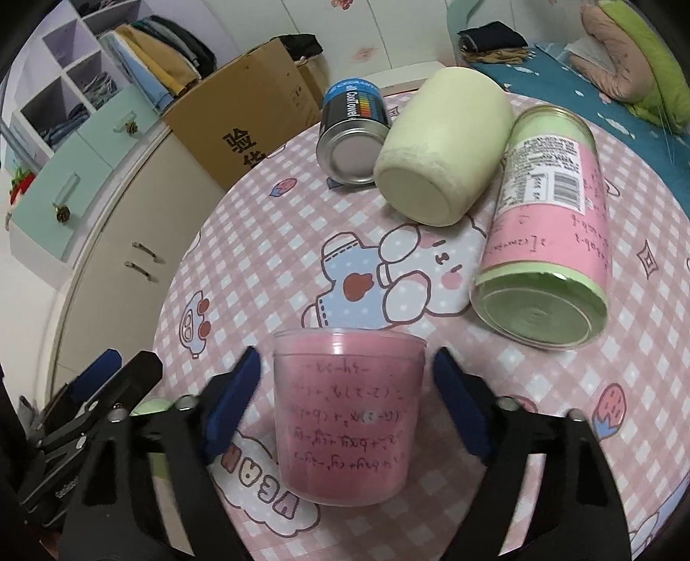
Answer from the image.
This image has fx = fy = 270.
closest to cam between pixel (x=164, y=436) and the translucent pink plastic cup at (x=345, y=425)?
pixel (x=164, y=436)

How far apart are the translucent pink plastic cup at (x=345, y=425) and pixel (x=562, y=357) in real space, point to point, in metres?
0.119 metres

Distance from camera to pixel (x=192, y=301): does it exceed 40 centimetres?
no

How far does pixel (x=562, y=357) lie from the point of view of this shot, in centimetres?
10.3 centimetres

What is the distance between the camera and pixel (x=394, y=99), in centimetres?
28.3 centimetres

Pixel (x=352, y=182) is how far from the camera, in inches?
8.1 inches

